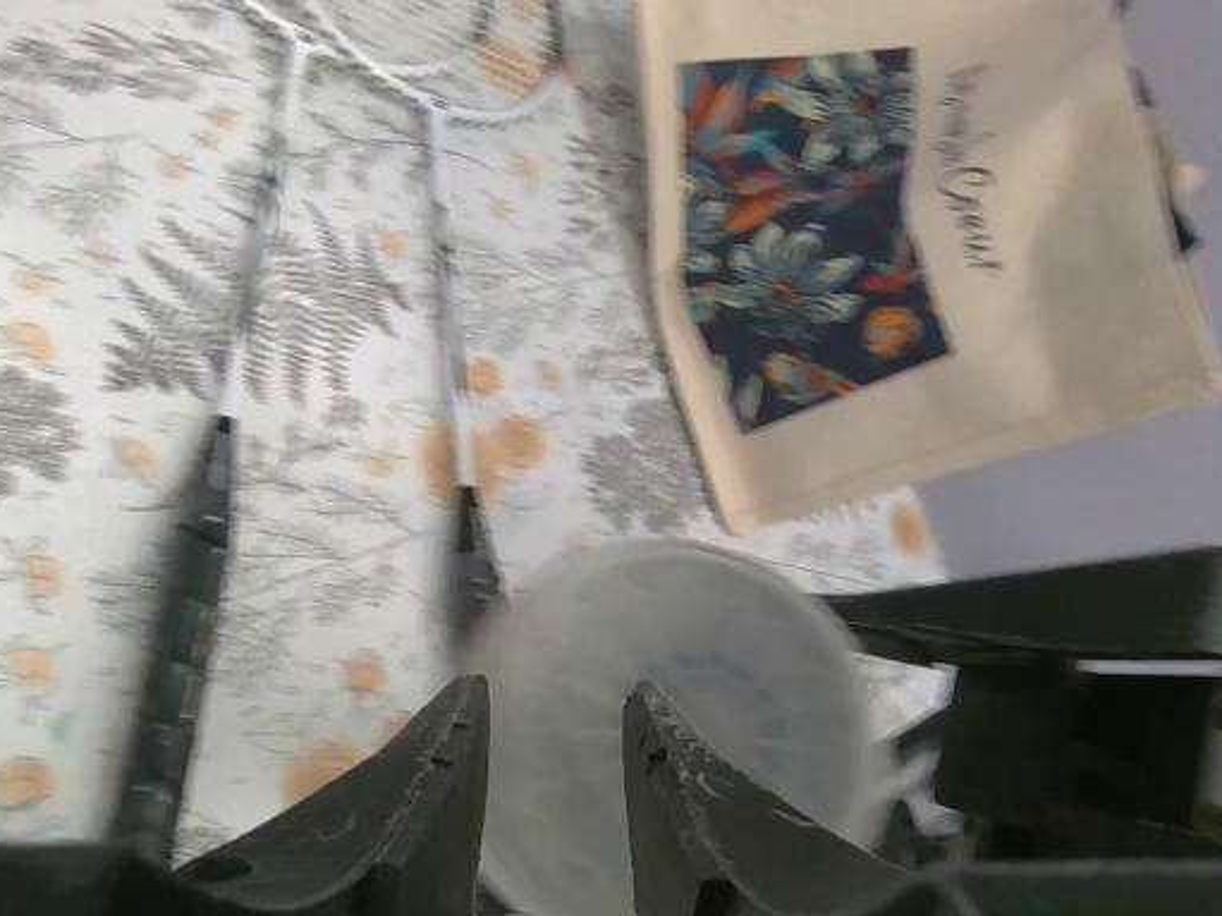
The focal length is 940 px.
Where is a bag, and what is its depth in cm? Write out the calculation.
Pixel: (921, 273)
Endpoints: (653, 277), (1150, 136)
Apparent span = √((1150 − 653)² + (277 − 136)²) = 517 px
Physical span ≈ 25.7 cm
Distance from the camera = focal length × physical span ÷ apparent span = 940 × 25.7 ÷ 517 = 46.7 cm
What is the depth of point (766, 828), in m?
0.09
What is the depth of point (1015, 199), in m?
0.43
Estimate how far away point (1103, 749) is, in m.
0.21
